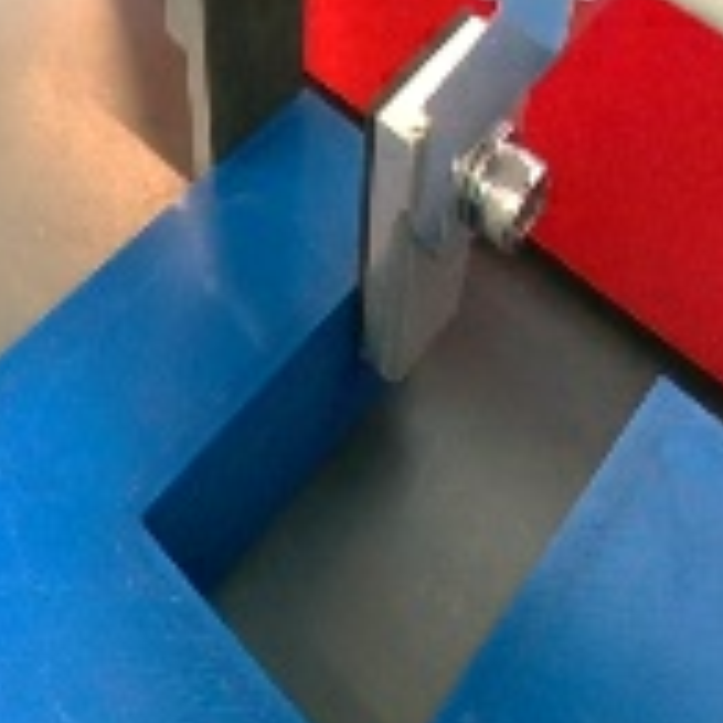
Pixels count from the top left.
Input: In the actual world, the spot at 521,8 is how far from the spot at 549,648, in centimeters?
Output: About 6.3 cm.
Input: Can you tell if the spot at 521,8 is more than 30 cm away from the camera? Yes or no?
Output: No.
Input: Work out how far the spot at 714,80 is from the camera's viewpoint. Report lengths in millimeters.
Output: About 140 mm.
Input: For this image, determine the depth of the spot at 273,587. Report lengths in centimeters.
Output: About 13.9 cm.
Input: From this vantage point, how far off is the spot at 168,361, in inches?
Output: About 5.1 in.
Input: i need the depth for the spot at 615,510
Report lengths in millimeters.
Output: About 125 mm.
